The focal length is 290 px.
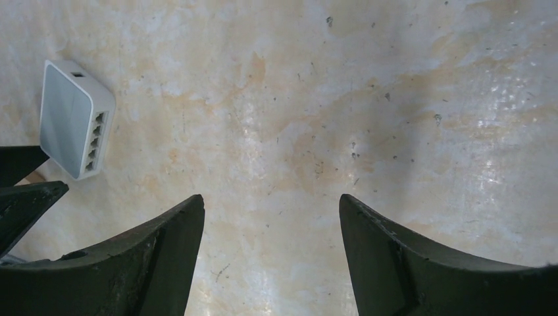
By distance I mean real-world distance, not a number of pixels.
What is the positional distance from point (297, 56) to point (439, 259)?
0.484 feet

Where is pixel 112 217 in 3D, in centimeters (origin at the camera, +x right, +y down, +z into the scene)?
(-19.0, 6.5, 32.1)

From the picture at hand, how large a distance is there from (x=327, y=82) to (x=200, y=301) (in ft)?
0.833

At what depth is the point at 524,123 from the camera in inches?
5.63

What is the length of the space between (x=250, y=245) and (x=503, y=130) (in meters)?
0.193

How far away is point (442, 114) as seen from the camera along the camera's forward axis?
15.7 centimetres

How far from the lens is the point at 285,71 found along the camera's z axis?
189mm

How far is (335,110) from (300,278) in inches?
5.44

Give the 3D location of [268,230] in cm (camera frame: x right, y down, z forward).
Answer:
(-0.8, 5.7, 23.1)

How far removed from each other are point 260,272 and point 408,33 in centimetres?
21.0

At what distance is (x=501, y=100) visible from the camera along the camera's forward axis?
144 mm

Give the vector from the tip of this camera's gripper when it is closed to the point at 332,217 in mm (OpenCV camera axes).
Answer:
(42, 21, 55)

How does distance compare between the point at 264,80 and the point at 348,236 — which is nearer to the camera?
the point at 348,236

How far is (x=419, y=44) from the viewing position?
0.153 m

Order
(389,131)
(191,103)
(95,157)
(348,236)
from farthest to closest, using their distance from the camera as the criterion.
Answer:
(95,157), (191,103), (389,131), (348,236)

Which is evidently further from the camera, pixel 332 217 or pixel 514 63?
pixel 332 217

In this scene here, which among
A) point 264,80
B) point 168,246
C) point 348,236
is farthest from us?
point 264,80

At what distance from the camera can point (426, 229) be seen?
17.8 centimetres

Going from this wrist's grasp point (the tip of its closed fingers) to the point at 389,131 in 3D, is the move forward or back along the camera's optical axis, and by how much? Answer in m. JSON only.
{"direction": "forward", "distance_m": 0.023}

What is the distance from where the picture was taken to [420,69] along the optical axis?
6.13 inches

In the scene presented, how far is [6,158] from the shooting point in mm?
301

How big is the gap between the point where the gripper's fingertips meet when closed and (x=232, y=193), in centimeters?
9.4

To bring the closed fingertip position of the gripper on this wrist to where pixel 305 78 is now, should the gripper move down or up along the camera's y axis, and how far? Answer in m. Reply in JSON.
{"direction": "up", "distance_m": 0.073}

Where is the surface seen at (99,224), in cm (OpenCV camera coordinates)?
(-21.5, 7.7, 33.6)

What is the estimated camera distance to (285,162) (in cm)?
20.7

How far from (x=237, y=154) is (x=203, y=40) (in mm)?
88
